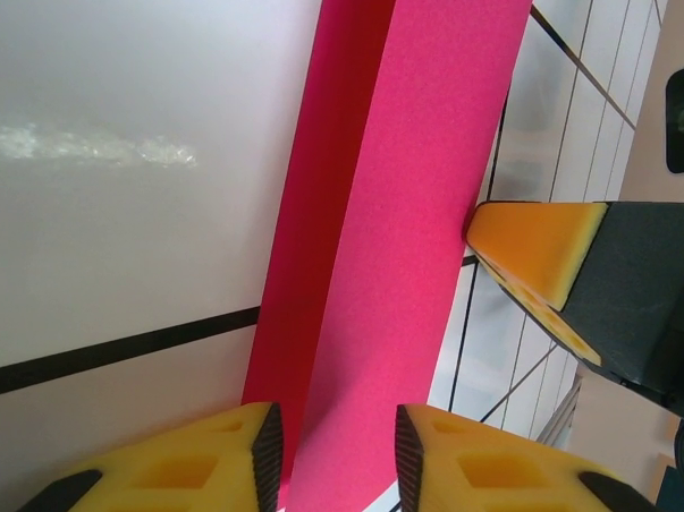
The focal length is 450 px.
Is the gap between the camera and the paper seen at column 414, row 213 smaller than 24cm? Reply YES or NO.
YES.

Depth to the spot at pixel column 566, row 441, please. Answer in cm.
60.8cm.

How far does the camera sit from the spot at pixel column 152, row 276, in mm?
74mm.

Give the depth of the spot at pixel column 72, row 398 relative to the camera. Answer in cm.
6.7cm.

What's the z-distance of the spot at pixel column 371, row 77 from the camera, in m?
0.089m.

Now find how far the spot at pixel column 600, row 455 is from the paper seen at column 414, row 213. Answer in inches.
25.3in.

